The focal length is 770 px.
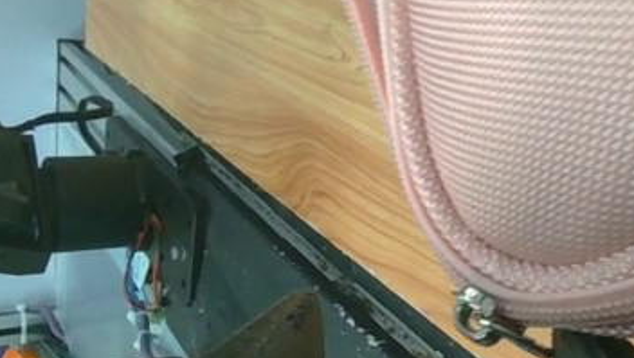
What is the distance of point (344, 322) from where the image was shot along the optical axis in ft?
1.118

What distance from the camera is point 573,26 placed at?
9.0 cm

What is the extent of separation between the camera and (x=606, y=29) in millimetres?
86

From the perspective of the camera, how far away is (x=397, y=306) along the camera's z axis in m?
0.304

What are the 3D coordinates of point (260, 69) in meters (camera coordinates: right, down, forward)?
(-0.026, -0.055, 0.404)

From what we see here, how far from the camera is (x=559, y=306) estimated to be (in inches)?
3.97

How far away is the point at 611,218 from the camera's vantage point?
9.1 cm

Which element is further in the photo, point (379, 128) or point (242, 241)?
point (242, 241)

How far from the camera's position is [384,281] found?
12.13 inches

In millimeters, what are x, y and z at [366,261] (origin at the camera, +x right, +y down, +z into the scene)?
(21, 34, 321)

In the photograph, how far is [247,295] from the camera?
0.431 meters

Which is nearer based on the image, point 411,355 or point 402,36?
point 402,36

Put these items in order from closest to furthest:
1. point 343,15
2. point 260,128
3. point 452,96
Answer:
1. point 452,96
2. point 343,15
3. point 260,128

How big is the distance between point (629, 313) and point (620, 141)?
0.91 inches

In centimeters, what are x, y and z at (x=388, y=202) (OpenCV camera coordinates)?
(2.9, 0.9, 30.4)

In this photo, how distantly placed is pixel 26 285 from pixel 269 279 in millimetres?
548

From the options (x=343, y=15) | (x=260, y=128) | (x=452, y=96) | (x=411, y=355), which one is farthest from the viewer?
(x=260, y=128)

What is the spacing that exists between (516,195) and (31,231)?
0.438 metres

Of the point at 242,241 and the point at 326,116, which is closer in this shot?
the point at 326,116

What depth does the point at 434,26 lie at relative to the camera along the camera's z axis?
11.2 cm

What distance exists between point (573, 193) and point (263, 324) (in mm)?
55

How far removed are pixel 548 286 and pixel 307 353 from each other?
0.046 m

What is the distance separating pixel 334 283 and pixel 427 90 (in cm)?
24.2
